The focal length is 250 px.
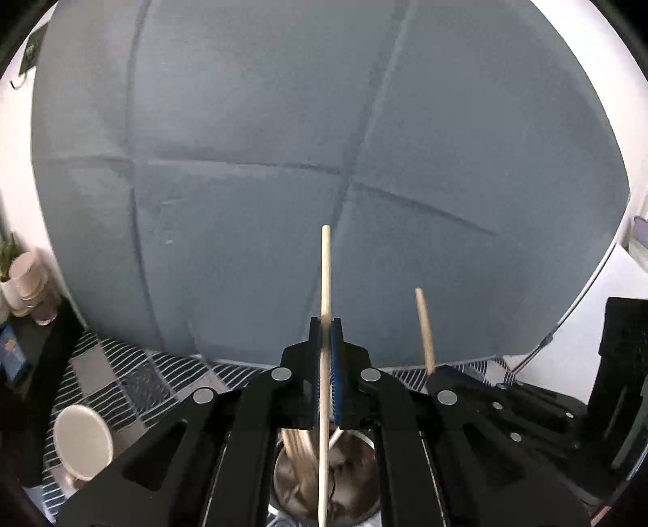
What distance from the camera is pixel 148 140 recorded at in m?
0.150

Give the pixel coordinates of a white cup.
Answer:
(83,442)

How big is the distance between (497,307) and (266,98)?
1.452 feet

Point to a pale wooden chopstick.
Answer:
(325,276)

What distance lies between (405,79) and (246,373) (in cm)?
42.0

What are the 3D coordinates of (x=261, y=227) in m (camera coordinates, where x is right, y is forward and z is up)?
(-0.056, 0.216, 0.033)

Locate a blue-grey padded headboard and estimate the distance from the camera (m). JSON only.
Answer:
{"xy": [284, 142], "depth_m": 0.172}

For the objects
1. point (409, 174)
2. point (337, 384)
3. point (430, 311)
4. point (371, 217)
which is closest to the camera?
point (337, 384)

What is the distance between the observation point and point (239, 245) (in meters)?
0.225

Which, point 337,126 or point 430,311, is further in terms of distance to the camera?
point 430,311

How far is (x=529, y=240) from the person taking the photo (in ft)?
0.872

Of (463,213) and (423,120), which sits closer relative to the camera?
(423,120)

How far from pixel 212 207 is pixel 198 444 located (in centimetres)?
19.1

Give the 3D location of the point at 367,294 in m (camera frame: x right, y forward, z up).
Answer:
(0.051, 0.283, -0.035)

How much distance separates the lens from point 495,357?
520 millimetres

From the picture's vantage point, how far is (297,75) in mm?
142

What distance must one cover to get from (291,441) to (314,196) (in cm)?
20.0

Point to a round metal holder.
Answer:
(357, 483)

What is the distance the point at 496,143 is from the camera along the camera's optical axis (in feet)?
0.598

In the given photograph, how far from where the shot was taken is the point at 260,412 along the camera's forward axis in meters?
0.061

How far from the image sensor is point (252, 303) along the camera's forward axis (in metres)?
0.274
